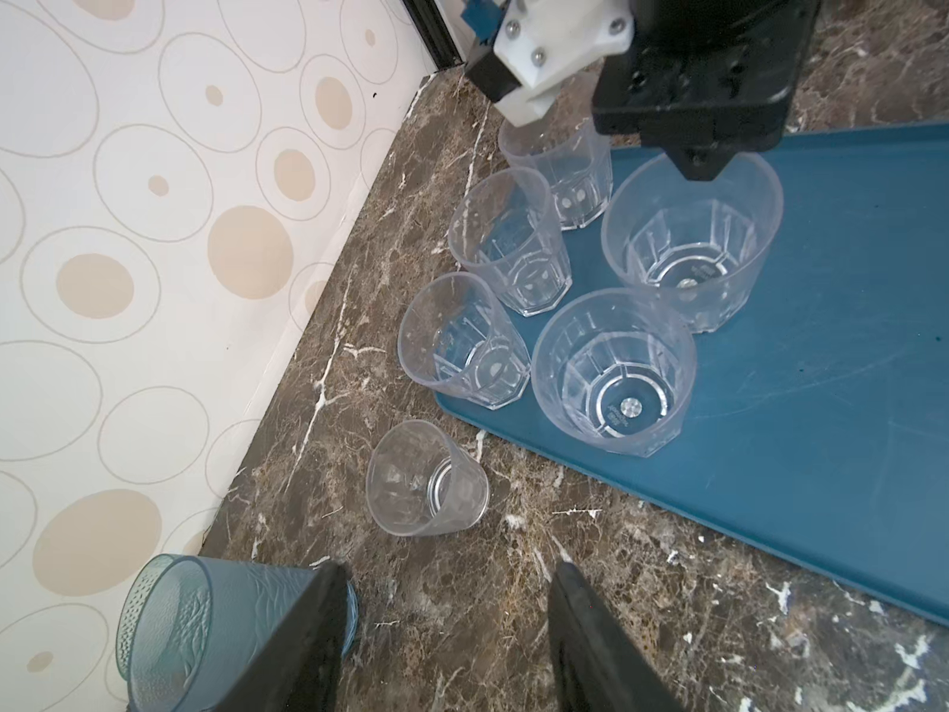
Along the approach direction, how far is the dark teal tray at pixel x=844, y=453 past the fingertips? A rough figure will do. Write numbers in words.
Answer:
Four inches
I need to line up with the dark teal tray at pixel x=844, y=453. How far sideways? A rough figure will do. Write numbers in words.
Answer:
Right nine inches
